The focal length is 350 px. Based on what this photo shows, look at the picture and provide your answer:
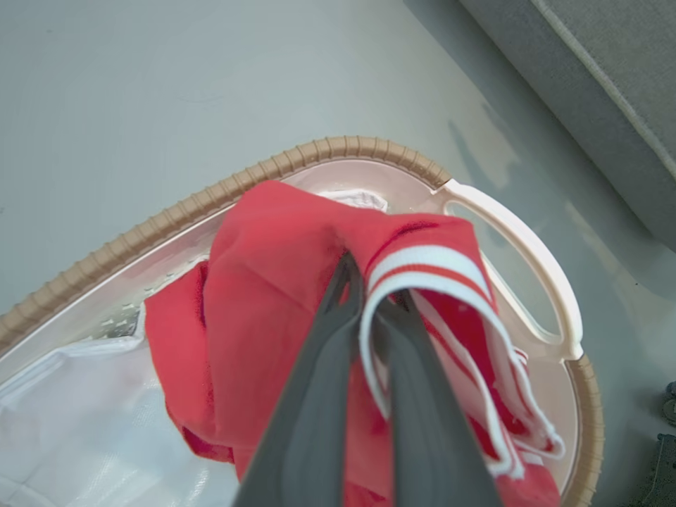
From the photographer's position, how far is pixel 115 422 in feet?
0.685

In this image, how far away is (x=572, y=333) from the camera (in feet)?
0.555

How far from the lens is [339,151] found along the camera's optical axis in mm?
177

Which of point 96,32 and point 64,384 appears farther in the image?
point 96,32

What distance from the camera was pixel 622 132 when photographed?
28.0cm

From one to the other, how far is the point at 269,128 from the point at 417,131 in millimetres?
155

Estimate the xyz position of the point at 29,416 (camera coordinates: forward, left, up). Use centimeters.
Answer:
(16.3, 14.5, -7.7)

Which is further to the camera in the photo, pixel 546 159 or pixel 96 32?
pixel 546 159

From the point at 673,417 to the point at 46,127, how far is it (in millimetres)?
655

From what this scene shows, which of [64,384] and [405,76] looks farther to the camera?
[405,76]

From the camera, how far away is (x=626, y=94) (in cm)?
25.5

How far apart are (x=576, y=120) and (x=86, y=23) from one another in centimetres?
47.9

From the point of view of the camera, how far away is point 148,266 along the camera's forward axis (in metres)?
0.161

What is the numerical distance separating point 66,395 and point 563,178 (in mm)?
485

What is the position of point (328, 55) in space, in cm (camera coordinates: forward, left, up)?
(35.8, 1.0, 21.1)

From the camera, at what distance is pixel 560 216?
0.376m

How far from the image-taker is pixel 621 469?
0.328 meters
